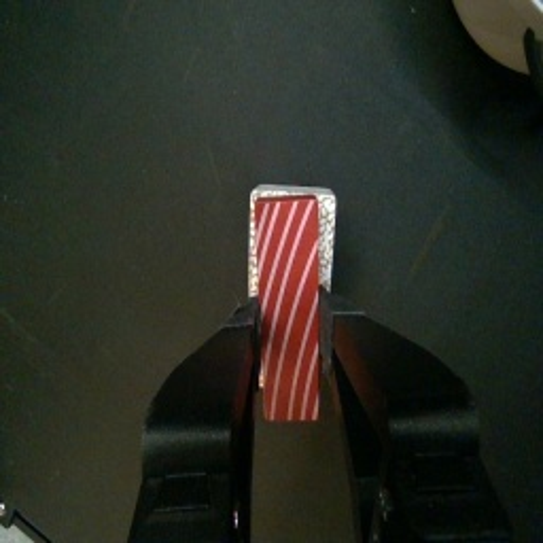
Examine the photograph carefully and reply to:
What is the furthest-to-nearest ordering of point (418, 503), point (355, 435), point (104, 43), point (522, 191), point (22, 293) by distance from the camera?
1. point (22, 293)
2. point (104, 43)
3. point (522, 191)
4. point (355, 435)
5. point (418, 503)

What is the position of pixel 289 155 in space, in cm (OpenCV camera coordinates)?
(0.8, -4.4, 17.0)

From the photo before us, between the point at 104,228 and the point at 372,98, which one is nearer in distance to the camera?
the point at 372,98

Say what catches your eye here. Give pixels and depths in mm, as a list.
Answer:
- salmon sushi (289, 272): 130 mm

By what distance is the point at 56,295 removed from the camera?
0.669ft

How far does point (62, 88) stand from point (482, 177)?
225mm

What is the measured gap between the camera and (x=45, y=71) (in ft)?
0.613

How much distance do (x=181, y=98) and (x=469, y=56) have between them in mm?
141

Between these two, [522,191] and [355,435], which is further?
[522,191]

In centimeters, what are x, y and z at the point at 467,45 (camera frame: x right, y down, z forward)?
(8.9, -7.7, 15.1)

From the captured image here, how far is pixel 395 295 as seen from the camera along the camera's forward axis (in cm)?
17.0

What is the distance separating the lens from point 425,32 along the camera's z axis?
6.03 inches

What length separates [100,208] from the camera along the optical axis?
0.628 feet

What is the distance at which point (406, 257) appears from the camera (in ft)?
0.547

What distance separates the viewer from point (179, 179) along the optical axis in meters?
0.181

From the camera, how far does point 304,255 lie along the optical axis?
129 mm

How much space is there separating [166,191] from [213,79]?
51 mm

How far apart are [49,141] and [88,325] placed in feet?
0.276
